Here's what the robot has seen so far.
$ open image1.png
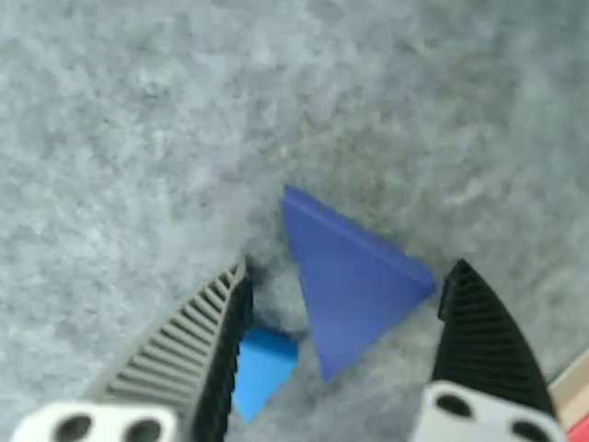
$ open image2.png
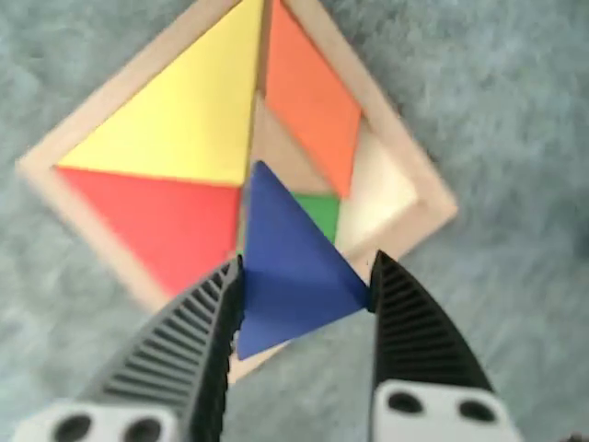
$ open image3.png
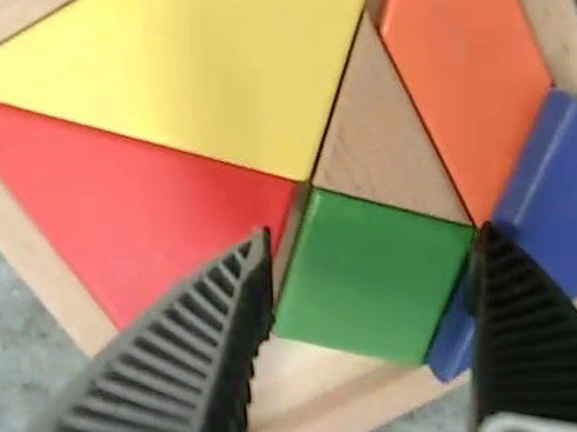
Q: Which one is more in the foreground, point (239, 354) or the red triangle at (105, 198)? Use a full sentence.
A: Of point (239, 354) and the red triangle at (105, 198), the camera is closer to point (239, 354).
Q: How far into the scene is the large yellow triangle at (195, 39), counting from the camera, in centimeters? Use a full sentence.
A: Looking through the camera, the large yellow triangle at (195, 39) is about 10.8cm away.
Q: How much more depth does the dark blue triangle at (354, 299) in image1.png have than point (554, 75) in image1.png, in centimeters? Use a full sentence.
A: The depth of the dark blue triangle at (354, 299) in image1.png minus the depth of point (554, 75) in image1.png comes out to 2.0cm.
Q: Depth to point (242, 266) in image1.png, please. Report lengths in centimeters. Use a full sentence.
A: Judging by eye, point (242, 266) in image1.png is 10.5cm from the camera.
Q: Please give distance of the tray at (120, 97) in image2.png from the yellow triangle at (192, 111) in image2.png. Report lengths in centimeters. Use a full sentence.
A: distance from the tray at (120, 97) in image2.png to the yellow triangle at (192, 111) in image2.png is roughly 2.5cm
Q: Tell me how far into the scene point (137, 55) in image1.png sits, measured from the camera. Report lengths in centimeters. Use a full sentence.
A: The depth at point (137, 55) in image1.png is 8.3cm.
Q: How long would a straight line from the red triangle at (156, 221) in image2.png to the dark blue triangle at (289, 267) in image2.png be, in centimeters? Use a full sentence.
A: The red triangle at (156, 221) in image2.png and the dark blue triangle at (289, 267) in image2.png are 5.9cm apart.
